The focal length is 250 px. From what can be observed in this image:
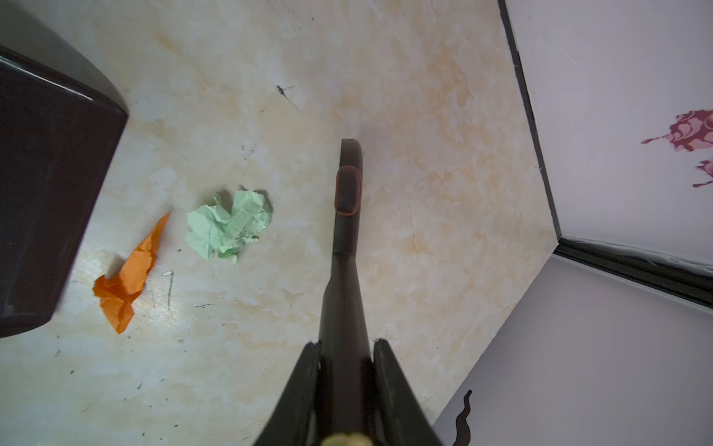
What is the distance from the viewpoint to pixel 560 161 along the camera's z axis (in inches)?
18.87

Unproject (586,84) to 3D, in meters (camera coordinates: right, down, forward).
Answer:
(0.330, -0.187, 0.367)

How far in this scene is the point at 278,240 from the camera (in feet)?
0.830

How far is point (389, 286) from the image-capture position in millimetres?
346

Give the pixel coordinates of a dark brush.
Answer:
(349, 184)

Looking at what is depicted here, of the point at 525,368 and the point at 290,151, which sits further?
the point at 525,368

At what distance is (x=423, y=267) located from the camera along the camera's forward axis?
0.370 metres

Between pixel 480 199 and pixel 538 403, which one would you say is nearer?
pixel 480 199

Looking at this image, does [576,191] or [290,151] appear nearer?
[290,151]

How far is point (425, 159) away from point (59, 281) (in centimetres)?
35.9

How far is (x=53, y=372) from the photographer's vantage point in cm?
19.1

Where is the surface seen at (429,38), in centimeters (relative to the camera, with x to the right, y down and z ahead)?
(8.2, -19.6, 27.9)

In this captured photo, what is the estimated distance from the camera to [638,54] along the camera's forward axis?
313 millimetres

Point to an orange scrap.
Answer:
(126, 277)

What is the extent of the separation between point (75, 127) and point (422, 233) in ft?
1.146

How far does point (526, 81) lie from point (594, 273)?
1.387 ft

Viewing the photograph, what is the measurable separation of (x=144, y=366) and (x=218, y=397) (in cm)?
8.0

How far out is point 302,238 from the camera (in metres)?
0.265

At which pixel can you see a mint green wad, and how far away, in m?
(229, 225), 0.220 m

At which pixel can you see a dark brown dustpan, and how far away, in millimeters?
(50,193), 162 millimeters

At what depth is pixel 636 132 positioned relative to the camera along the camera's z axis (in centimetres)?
37.5
